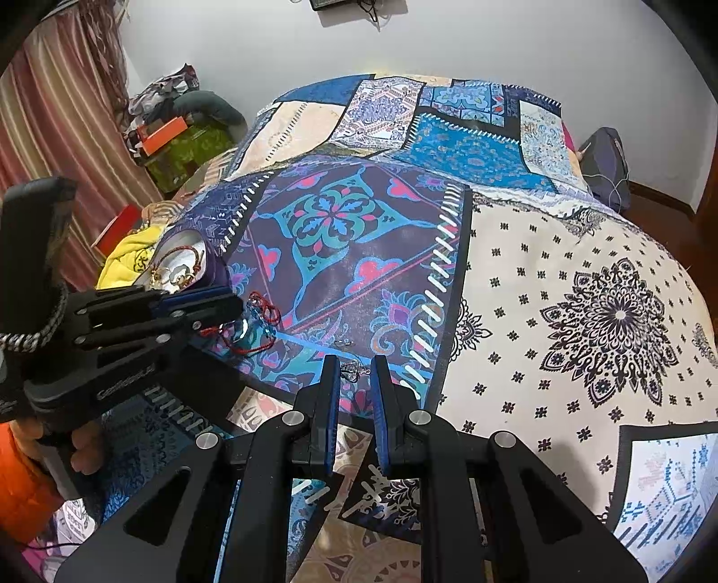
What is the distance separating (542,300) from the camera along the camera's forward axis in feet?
0.48

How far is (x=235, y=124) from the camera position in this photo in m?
1.42

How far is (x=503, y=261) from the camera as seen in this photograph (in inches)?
6.49

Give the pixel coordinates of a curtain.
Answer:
(54, 112)

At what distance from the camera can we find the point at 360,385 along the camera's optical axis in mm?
152

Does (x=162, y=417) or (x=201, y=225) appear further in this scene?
(x=201, y=225)

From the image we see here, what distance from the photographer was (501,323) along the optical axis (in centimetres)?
15.0

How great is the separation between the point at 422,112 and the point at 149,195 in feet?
5.95

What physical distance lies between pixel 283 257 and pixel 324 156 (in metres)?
0.17

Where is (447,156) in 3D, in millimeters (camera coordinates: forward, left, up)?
(419, -170, 246)

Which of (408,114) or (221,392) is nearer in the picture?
(221,392)

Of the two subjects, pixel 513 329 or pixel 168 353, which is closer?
pixel 168 353

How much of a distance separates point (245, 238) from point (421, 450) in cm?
23.7

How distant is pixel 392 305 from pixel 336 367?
76 millimetres

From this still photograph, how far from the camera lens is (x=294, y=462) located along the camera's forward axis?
65 millimetres

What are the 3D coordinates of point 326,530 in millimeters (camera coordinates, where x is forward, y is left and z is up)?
(101, 12, -116)

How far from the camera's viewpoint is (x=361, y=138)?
1.532 ft

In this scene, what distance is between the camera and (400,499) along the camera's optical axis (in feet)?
0.35

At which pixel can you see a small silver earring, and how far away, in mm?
[352, 369], 160 mm
